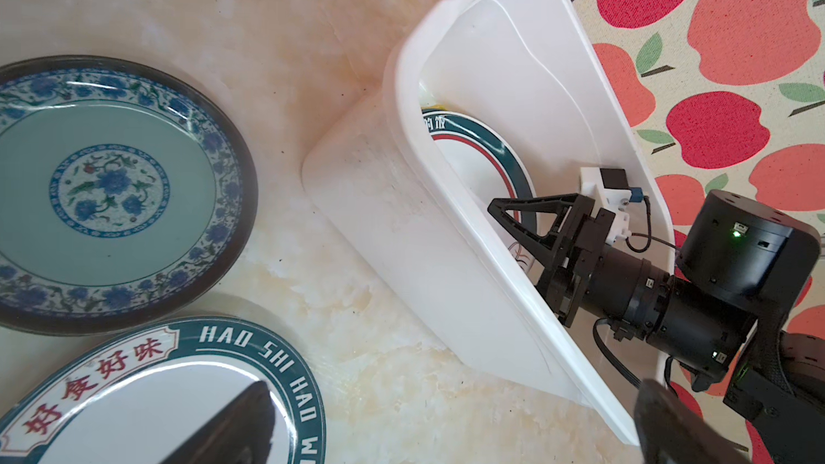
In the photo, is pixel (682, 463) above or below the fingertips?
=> Below
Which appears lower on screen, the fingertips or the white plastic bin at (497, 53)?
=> The fingertips
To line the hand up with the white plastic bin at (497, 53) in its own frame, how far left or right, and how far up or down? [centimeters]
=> Right 4.7 cm, up 3.3 cm
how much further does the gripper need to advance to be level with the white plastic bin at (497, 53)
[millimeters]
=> Approximately 317 mm
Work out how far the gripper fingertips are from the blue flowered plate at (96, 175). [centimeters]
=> Approximately 25.8 cm
